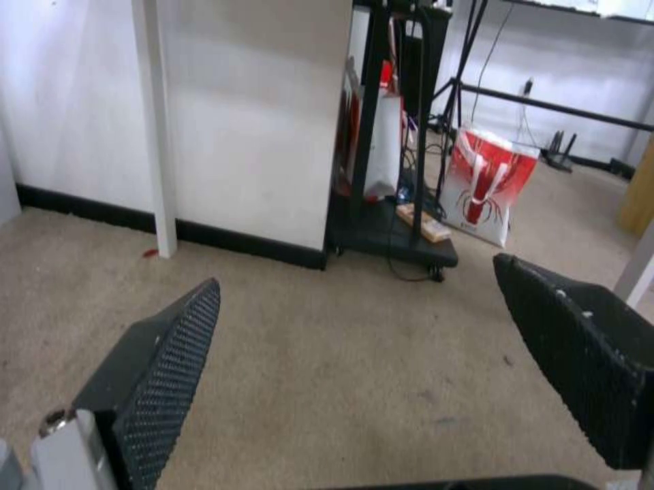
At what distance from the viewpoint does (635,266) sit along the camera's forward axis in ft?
2.615

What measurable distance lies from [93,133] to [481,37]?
2616 mm

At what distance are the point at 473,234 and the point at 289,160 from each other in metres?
0.819

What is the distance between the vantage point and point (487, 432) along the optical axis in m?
0.644

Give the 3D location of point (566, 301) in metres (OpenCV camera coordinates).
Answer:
(0.059, 0.009, 0.082)

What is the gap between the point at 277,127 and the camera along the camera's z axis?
81.9cm

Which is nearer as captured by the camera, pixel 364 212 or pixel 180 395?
pixel 180 395

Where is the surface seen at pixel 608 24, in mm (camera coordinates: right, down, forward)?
(2033, -1246, 2392)

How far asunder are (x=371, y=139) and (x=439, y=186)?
1.589ft

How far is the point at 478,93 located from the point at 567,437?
218.4 cm

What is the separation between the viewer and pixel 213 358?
26.26 inches

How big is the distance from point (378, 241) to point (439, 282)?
213 millimetres

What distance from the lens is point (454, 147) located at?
4.143ft

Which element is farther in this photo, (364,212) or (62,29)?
(364,212)

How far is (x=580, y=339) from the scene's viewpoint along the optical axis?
7.6 cm

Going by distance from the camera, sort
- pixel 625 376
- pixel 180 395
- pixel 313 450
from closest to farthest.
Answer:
1. pixel 625 376
2. pixel 180 395
3. pixel 313 450

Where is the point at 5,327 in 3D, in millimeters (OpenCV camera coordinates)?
(-632, 109, 640)

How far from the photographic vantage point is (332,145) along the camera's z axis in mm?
824

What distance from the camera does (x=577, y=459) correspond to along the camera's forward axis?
627mm

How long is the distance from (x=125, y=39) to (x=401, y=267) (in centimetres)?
86.2

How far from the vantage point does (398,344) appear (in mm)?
783

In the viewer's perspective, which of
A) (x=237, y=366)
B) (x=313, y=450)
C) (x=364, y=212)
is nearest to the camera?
(x=313, y=450)

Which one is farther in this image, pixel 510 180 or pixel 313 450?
pixel 510 180
